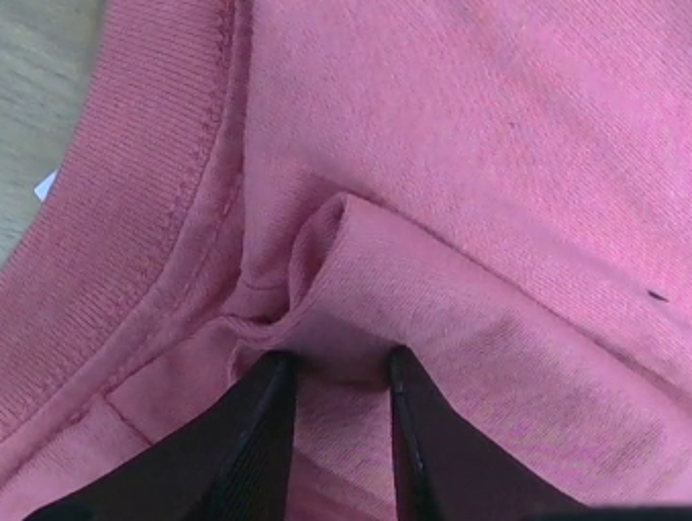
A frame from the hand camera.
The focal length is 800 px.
Prompt: What's the length of the vector from pixel x=627, y=80 to the ribbed collar @ x=172, y=133 in centimetres?
Response: roughly 8 centimeters

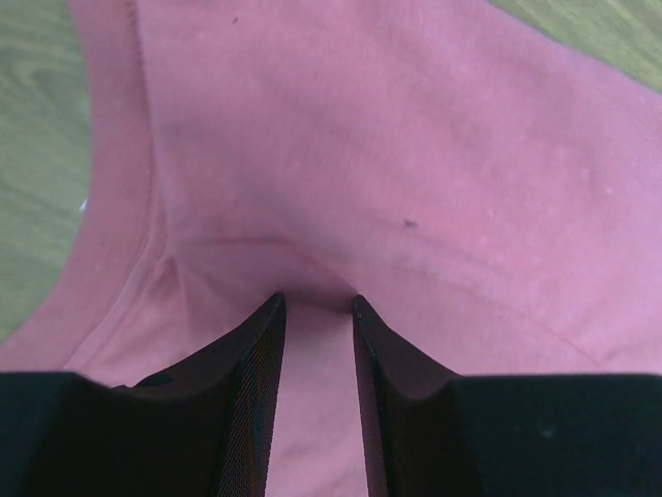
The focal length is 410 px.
Prompt: What's the length of the vector from pixel x=373, y=348 to the cloth @ x=393, y=155 in centimetres?
Response: roughly 8 centimeters

